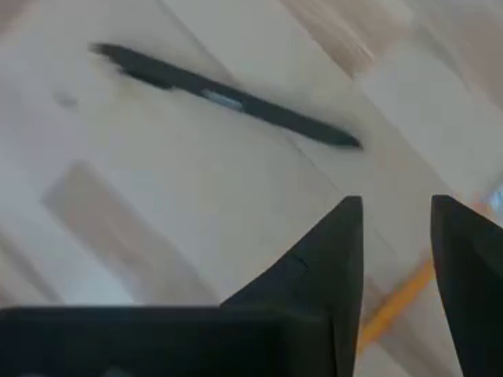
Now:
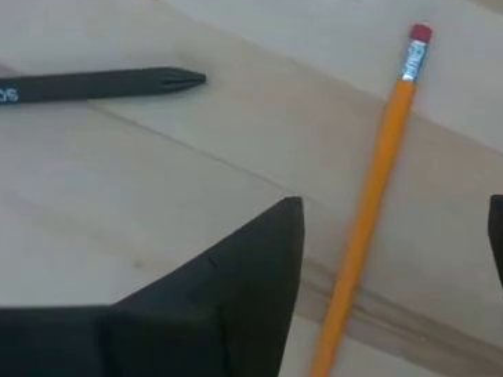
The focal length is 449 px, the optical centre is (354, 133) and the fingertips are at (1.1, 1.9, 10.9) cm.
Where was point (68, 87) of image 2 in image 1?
[274, 116]
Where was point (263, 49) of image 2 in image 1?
[407, 143]
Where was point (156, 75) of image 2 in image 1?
[334, 133]
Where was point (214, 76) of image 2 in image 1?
[368, 147]
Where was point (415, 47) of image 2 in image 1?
out of view
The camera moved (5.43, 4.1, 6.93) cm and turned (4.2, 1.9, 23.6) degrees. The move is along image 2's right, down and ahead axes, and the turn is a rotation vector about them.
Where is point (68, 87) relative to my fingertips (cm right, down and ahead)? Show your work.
In image 1: (274, 116)
Lens distortion: small
Without the rotation = (274, 116) rotated by (-4.2, -1.9, -23.6) degrees = (265, 185)
Disparity in x = 265 - 68 = 197 px
Pixels from centre = 265 - 354 = -89 px
Depth = (focal length * move right - pixels from centre * move ahead) / disparity = (449 * 5.43 - (-89) * 6.93) / 197 = (2438.07 - (-616.77)) / 197 = 3054.84 / 197 = 15.5 cm
Right of the camera = (x - centre x) * depth / focal length = (68 - 354) * 15.5 / 449 = -9.9 cm
Down from the camera = (y - centre y) * depth / focal length = (87 - 133) * 15.5 / 449 = -1.6 cm
Offset = (right, down, depth) - fingertips = (-9.9, -1.6, 15.5) - (1.1, 1.9, 10.9) = (-11.0, -3.5, 4.6) cm
Between the fingers? no
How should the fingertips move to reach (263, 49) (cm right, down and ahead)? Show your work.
In image 1: (407, 143)
Lens distortion: small
Without the rotation = (407, 143) rotated by (-4.2, -1.9, -23.6) degrees = (399, 156)
Disparity in x = 399 - 263 = 136 px
Pixels from centre = 399 - 354 = 45 px
Depth = (focal length * move right - pixels from centre * move ahead) / disparity = (449 * 5.43 - 45 * 6.93) / 136 = (2438.07 - 311.85) / 136 = 2126.22 / 136 = 15.6 cm
Right of the camera = (x - centre x) * depth / focal length = (263 - 354) * 15.6 / 449 = -3.2 cm
Down from the camera = (y - centre y) * depth / focal length = (49 - 133) * 15.6 / 449 = -2.9 cm
Offset = (right, down, depth) - fingertips = (-3.2, -2.9, 15.6) - (1.1, 1.9, 10.9) = (-4.3, -4.8, 4.7) cm
Between the fingers? no
